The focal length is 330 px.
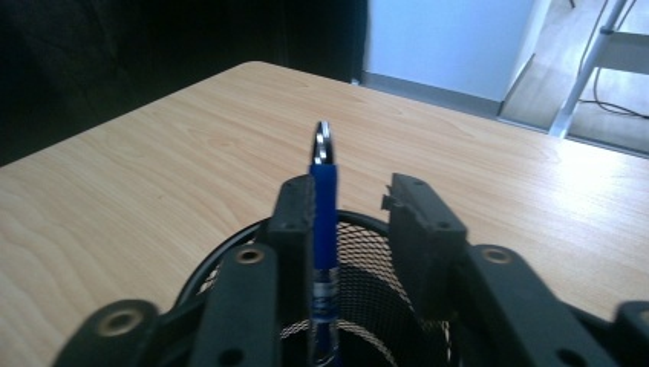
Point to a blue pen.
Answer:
[323,190]

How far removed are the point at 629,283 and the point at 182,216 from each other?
321 mm

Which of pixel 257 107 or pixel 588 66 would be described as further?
pixel 588 66

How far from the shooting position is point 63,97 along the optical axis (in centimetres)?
95.3

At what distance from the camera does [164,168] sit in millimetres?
329

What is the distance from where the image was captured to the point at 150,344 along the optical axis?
0.174ft

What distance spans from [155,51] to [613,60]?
71.00 inches

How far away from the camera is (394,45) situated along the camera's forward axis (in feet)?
5.709

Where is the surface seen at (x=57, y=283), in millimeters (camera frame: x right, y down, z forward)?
(-185, 70, 229)

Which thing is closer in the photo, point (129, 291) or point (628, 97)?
point (129, 291)

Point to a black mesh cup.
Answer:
(368, 282)

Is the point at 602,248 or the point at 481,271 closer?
the point at 481,271

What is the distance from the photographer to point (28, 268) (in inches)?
9.48

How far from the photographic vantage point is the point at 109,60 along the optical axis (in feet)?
3.342

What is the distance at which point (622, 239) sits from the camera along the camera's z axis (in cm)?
24.0

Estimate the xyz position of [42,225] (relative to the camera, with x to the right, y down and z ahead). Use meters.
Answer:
(-0.234, 0.035, 0.275)

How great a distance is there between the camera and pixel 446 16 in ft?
4.984

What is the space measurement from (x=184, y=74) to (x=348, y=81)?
70.2 centimetres

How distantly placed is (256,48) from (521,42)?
1138 millimetres
